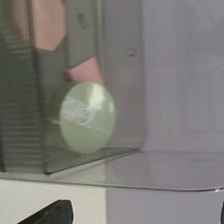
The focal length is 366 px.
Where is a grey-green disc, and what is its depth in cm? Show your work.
Location: (87, 118)
Endpoints: (73, 151), (101, 84)
Apparent size = √((101 - 73)² + (151 - 84)²) = 73 px
Actual size ≈ 7.8 cm
Distance from the camera = focal length · actual size / apparent size = 366 · 7.8 / 73 = 39.1 cm
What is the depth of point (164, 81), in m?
0.43
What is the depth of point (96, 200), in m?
0.66
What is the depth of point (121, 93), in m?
0.46
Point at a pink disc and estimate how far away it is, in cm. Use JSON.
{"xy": [35, 12], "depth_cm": 32.1}
